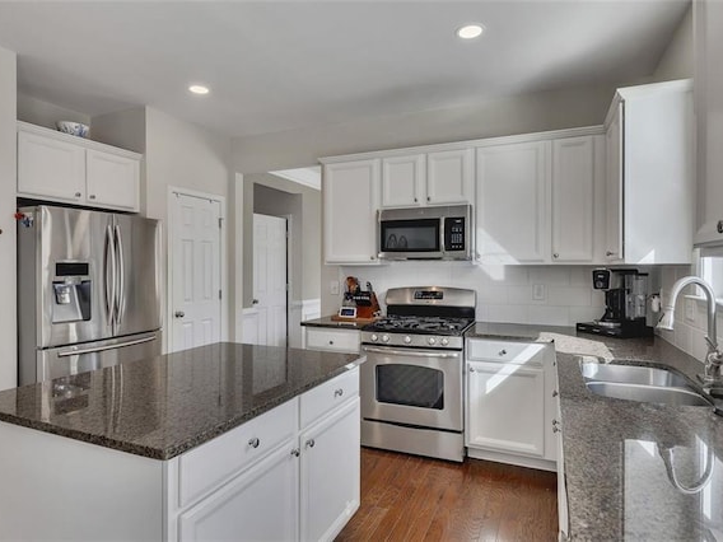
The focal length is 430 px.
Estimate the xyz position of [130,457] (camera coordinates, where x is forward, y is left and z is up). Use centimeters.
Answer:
(115, 61, -49)

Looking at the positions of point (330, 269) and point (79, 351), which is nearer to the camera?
point (79, 351)

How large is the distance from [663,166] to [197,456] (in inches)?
92.9

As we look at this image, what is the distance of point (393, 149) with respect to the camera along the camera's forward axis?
3549 mm

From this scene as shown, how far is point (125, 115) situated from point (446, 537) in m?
3.86

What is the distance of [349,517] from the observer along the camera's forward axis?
2.03m

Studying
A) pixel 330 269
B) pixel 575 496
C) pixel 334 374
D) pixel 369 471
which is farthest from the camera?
pixel 330 269

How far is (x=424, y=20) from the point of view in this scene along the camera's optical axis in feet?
7.55

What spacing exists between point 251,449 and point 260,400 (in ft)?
0.51

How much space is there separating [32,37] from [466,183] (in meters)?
2.83

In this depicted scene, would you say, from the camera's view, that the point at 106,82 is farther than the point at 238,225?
No

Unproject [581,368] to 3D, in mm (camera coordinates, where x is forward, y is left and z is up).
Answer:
(1950, -1005, -445)

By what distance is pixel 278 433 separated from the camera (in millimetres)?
1518

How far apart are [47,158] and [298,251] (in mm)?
3298

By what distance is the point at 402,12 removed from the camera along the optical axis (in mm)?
2223

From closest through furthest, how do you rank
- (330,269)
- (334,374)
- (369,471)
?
(334,374)
(369,471)
(330,269)

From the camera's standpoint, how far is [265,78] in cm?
302

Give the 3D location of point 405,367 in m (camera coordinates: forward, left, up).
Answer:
(3.00, -0.31, -0.67)

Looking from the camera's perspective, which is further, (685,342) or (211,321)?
(211,321)

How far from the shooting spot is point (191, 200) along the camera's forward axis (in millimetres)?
3952

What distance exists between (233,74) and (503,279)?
2466 millimetres

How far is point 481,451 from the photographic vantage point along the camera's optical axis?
2923mm

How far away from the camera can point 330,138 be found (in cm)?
393
